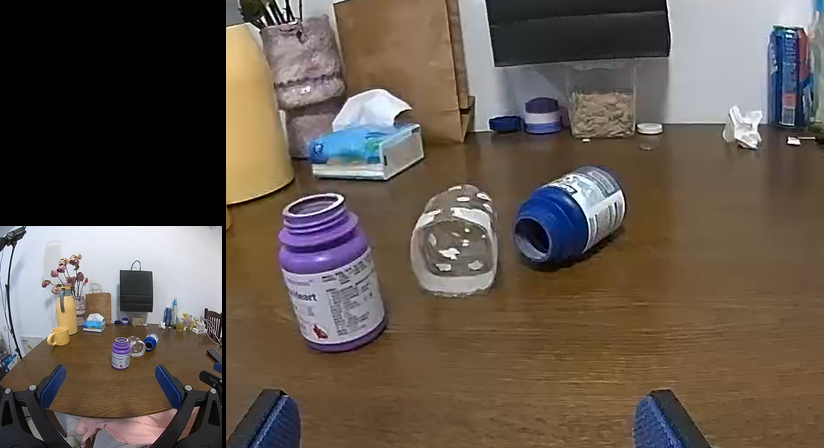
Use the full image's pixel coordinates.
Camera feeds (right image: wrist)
more distant of the upright purple bottle @ (x=332, y=273) / the blue bottle @ (x=571, y=216): the blue bottle
the blue bottle @ (x=571, y=216) breadth: 63 mm
point-to-point distance the upright purple bottle @ (x=332, y=273)–the blue bottle @ (x=571, y=216): 184 mm
